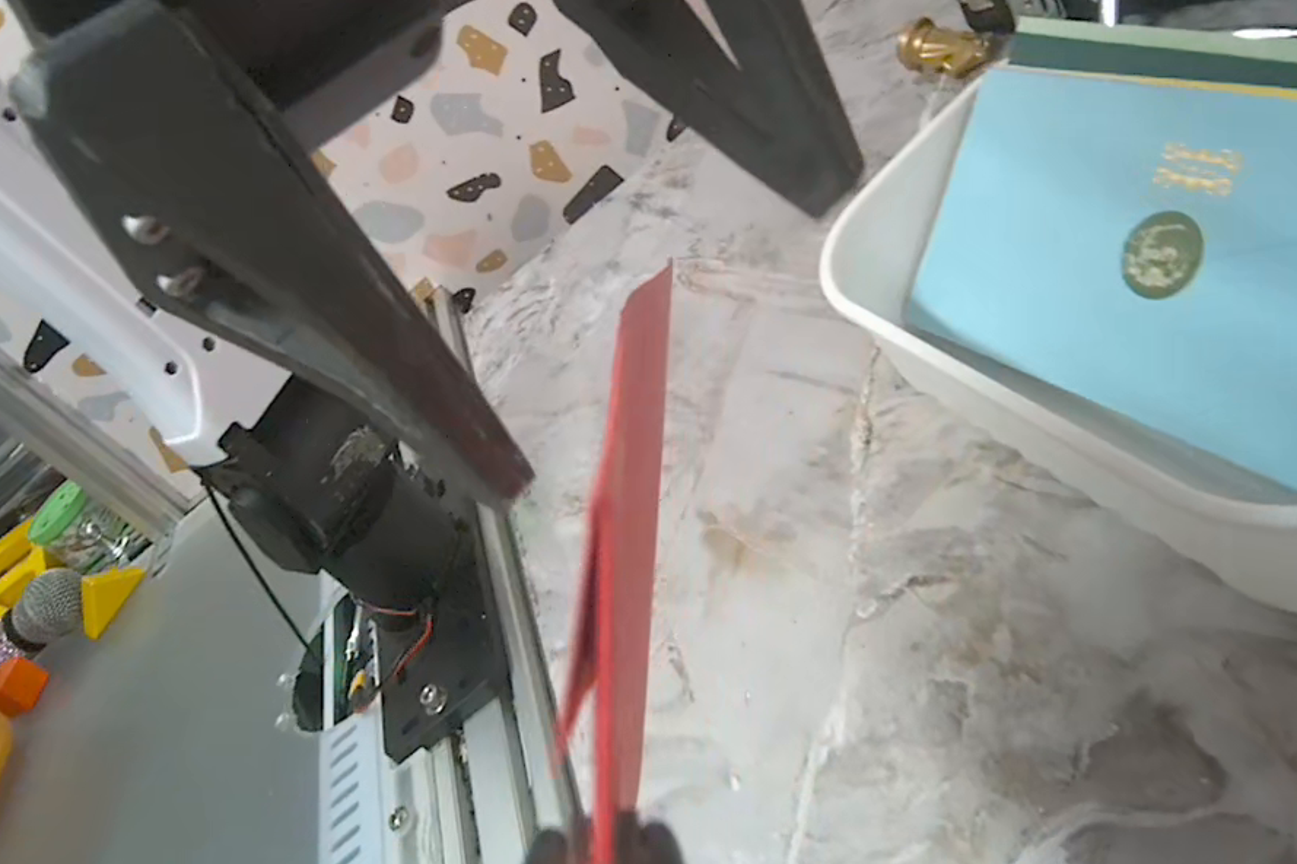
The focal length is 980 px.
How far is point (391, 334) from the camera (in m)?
0.131
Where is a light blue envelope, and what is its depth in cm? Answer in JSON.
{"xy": [1283, 272], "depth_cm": 30.4}
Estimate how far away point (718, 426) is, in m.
0.497
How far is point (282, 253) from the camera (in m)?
0.126
